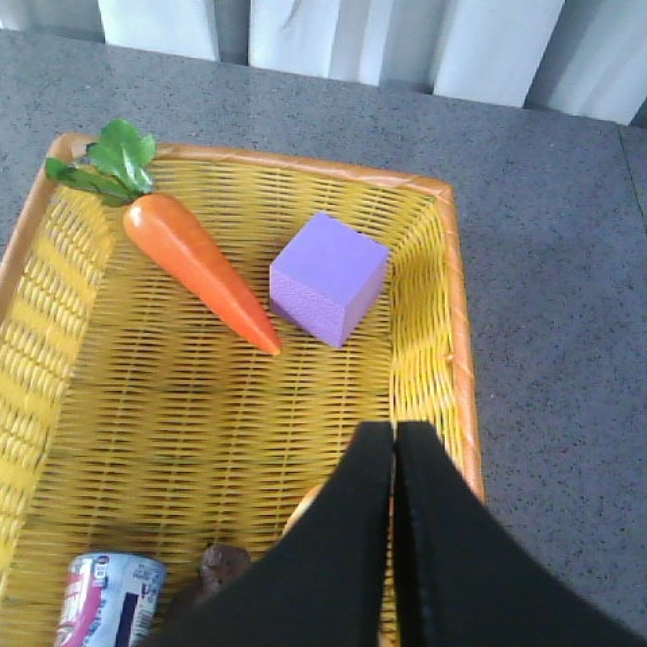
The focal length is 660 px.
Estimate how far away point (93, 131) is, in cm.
55.1
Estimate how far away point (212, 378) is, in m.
0.45
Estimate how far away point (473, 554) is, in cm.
7.2
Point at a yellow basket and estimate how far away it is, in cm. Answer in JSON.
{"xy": [132, 430], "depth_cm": 41.9}
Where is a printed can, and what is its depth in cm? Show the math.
Position in the image: (115, 587)
Endpoints: (65, 594), (154, 612)
Size in pixels = √((154 − 65)² + (612 − 594)²) = 91 px
Physical size ≈ 4.4 cm
Distance = focal length × physical size ÷ size in pixels = 660 × 4.4 ÷ 91 = 31.9 cm
